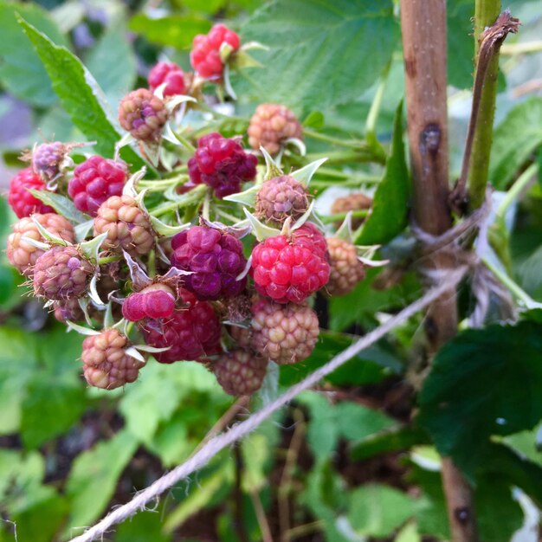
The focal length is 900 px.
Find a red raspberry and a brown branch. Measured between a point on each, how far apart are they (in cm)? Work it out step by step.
Red raspberry: at (185, 332), depth ≈ 21.2 cm
Brown branch: at (480, 80), depth ≈ 21.8 cm
Difference in the image plane ≈ 9.4 cm
Depth difference = 21.8 - 21.2 = 0.6 cm
Straight-line distance = √(difference in the image plane² + depth difference²) = √(9.4² + 0.6²) = 9.4 cm
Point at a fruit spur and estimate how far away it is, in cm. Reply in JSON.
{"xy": [183, 232], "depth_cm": 21.2}
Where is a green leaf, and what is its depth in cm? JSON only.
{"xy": [79, 95], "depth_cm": 25.3}
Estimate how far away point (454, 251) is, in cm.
27.0
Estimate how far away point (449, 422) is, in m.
0.282
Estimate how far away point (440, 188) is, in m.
0.261
